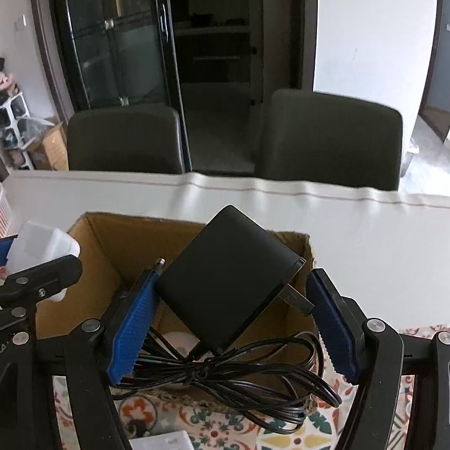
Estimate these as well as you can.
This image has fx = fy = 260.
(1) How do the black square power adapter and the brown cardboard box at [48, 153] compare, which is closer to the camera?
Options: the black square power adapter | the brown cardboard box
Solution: the black square power adapter
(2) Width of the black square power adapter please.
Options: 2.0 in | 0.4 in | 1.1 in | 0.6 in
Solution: 2.0 in
